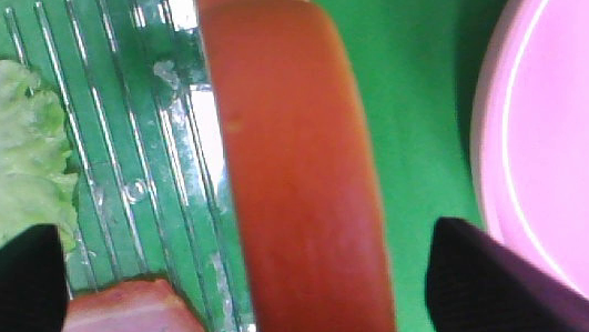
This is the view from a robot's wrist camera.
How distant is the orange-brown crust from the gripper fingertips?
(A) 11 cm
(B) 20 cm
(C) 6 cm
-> C
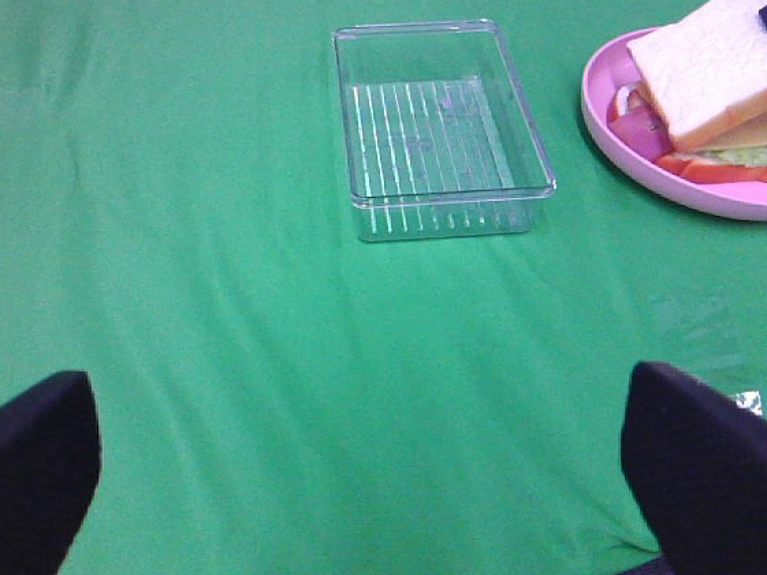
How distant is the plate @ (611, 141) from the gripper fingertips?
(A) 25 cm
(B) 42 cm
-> B
